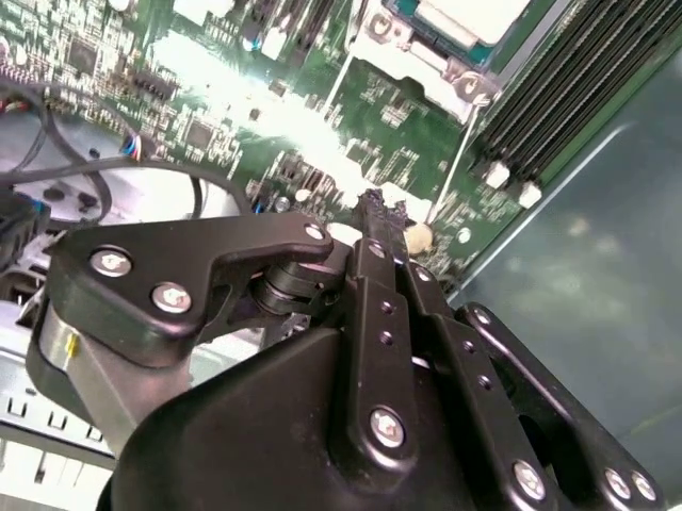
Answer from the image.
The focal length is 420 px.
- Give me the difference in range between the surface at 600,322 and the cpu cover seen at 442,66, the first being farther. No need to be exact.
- Approx. 5 cm.
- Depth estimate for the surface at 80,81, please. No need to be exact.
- Approx. 19 cm.
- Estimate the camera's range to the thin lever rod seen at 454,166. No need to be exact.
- Approx. 21 cm.
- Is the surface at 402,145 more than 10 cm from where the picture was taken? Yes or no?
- Yes.
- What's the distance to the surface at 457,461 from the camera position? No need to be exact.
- Approx. 7 cm.
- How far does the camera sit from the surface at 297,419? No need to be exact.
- Approx. 7 cm.
